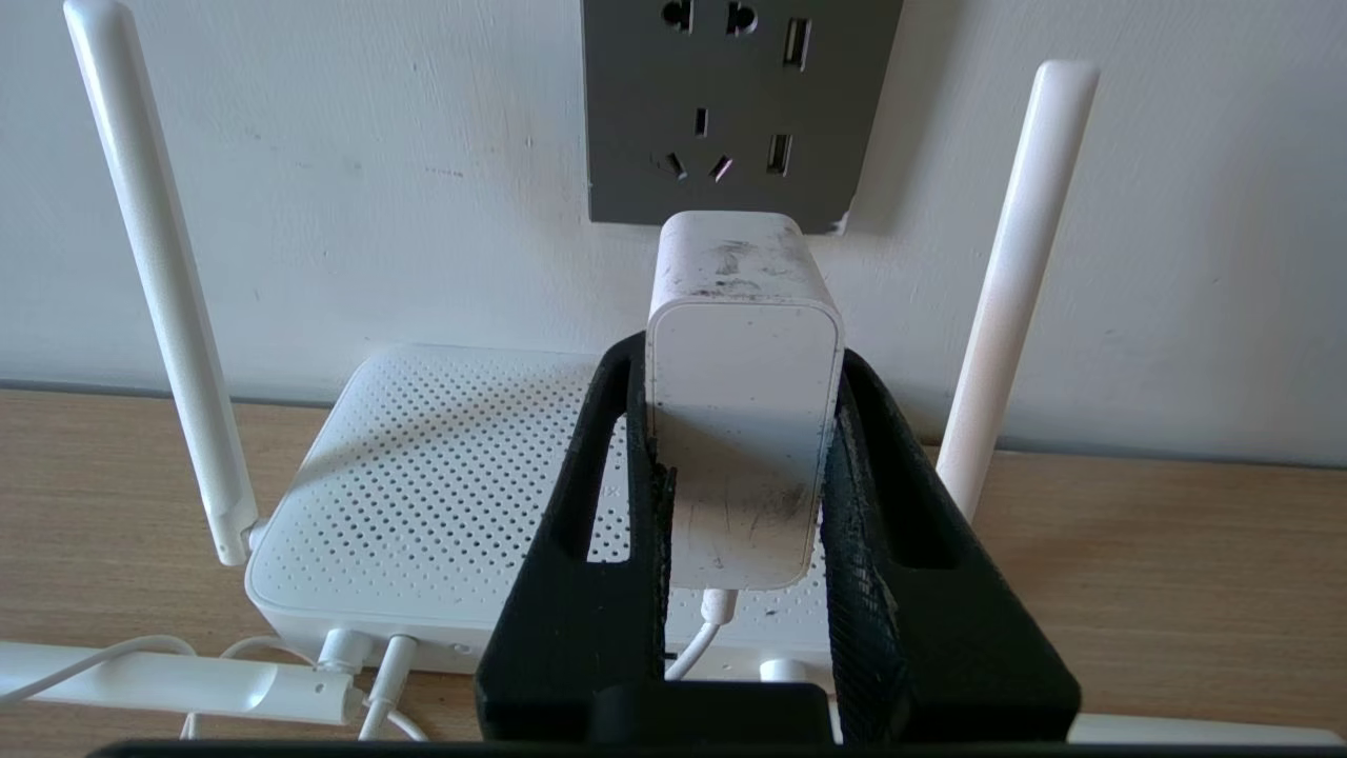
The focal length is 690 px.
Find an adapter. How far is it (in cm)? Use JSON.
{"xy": [743, 421], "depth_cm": 10.7}
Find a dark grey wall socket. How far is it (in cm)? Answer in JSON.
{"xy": [738, 104], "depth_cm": 20.7}
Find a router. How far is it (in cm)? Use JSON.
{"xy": [421, 494], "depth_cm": 24.4}
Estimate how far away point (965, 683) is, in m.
0.065
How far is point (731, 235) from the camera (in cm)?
12.4
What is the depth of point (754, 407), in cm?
10.6
